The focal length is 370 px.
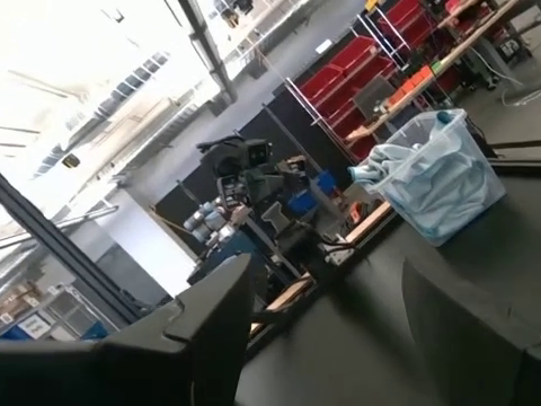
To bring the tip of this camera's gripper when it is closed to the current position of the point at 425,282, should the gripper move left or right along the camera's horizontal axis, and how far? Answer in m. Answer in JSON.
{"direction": "right", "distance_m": 0.019}

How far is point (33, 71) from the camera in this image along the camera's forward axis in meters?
3.418

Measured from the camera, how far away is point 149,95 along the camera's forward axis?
4.382 m

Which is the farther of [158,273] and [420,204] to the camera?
[158,273]

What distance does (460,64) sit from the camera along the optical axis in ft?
14.529

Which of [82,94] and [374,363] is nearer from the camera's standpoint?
[374,363]

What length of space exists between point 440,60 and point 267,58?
89.68 inches

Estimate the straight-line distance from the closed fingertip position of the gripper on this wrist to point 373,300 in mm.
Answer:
536

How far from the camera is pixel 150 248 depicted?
15.427 feet

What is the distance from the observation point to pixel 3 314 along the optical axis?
11.655 ft

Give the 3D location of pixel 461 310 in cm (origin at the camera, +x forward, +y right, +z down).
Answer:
(7.2, 3.9, 2.2)

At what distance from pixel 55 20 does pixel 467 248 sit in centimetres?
360.1

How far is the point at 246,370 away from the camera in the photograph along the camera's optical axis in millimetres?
771

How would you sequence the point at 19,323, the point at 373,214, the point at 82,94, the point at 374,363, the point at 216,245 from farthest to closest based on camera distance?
the point at 82,94 > the point at 19,323 > the point at 216,245 > the point at 373,214 > the point at 374,363

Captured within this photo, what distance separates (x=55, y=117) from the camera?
3993mm

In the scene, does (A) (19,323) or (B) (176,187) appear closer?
(A) (19,323)

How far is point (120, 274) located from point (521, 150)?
4.440m

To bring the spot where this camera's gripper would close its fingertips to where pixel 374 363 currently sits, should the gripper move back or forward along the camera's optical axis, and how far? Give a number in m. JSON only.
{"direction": "forward", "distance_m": 0.358}

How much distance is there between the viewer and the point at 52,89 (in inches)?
147.74

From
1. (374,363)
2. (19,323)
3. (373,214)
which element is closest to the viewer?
(374,363)

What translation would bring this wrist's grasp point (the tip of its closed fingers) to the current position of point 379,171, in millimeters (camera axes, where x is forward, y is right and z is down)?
(507, 169, -73)

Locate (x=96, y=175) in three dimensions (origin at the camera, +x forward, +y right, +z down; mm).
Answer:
(4561, -2094, -333)

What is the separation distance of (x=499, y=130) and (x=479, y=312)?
11.828ft

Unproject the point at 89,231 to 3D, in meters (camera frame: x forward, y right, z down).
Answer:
(4.704, -2.243, 0.360)

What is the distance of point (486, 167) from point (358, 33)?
445.5cm

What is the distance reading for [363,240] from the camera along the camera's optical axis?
794 millimetres

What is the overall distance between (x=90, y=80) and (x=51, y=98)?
424 mm
